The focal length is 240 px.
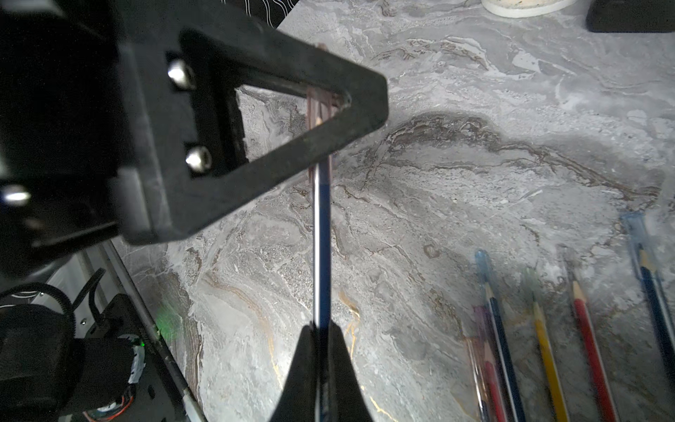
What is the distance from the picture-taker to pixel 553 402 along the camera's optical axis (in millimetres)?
156

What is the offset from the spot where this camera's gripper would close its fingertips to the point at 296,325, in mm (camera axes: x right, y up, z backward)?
(-31, -62, -144)

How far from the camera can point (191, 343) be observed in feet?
0.902

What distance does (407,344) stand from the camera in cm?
19.9

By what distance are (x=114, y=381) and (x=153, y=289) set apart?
10.5 cm

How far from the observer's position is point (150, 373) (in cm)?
26.4

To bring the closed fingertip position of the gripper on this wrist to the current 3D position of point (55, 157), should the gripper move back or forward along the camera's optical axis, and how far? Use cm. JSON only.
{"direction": "back", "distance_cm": 4.2}

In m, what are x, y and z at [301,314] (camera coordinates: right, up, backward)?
(-0.026, -0.103, -0.242)

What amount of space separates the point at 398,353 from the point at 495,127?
0.232m

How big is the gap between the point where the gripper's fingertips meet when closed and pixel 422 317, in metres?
0.141

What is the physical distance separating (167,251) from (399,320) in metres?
0.334

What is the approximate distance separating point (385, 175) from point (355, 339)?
0.162 meters

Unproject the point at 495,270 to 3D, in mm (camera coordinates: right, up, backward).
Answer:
(142, -50, -198)

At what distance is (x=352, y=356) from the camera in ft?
0.687

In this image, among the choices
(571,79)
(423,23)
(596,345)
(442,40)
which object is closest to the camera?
(596,345)

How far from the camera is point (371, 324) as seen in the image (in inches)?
8.44

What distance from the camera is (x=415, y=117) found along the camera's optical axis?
290mm

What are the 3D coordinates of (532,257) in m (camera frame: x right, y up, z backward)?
(0.168, -0.039, -0.193)

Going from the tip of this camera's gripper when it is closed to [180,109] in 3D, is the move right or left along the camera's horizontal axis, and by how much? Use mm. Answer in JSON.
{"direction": "left", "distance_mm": 41}

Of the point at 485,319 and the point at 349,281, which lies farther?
the point at 349,281

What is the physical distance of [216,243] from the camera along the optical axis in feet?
1.064

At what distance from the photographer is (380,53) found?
36.3cm

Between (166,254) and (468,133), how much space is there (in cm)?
42.6

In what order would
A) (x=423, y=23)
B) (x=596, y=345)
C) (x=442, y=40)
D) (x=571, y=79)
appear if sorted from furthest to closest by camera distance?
(x=423, y=23) → (x=442, y=40) → (x=571, y=79) → (x=596, y=345)

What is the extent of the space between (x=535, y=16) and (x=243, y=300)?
1.559ft

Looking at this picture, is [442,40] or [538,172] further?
[442,40]
